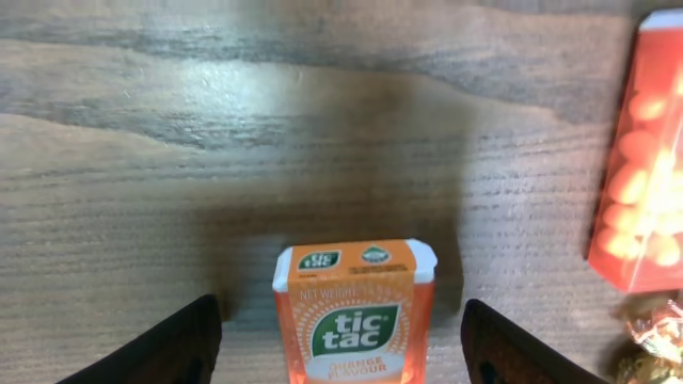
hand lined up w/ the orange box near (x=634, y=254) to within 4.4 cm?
Nope.
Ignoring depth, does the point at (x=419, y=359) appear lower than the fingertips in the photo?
Yep.
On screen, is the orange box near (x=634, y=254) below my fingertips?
Nope.
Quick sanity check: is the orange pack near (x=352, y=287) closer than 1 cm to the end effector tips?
Nope.
